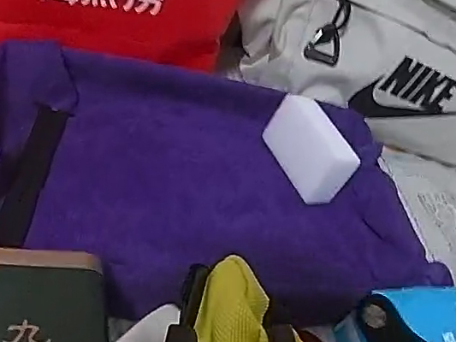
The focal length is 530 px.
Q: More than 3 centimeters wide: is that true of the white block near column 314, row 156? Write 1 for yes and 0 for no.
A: 1
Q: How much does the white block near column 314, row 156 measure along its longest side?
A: 8.6 centimeters
